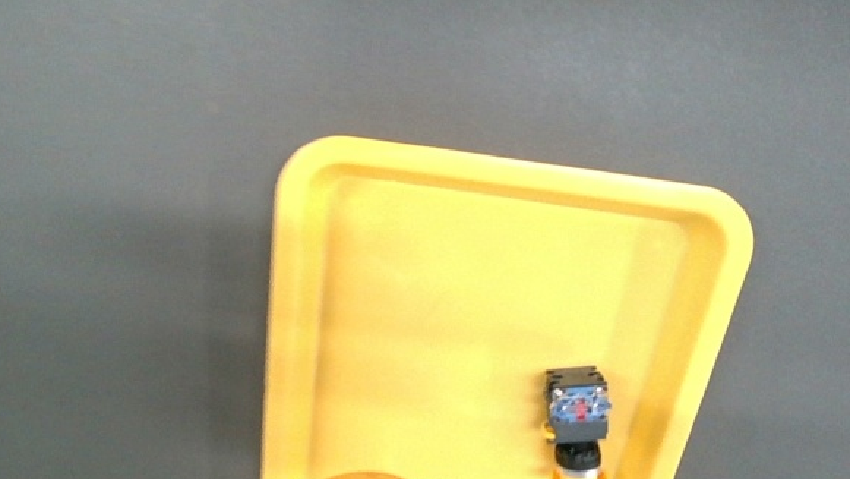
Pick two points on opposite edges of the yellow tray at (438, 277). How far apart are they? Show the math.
True size ≈ 26.5 cm
Opposite edges: (268, 331), (701, 393)
Apparent size = √((701 - 268)² + (393 - 331)²) = 437 px
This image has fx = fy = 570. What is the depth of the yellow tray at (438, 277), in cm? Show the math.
Depth = focal length · true size / apparent size = 570 · 26.5 / 437 = 34.6 cm
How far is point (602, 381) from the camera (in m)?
0.345
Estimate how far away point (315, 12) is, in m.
0.314
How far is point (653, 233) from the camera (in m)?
0.336
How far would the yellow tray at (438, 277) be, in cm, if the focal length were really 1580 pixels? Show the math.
Depth = focal length · true size / apparent size = 1580 · 26.5 / 437 = 95.8 cm
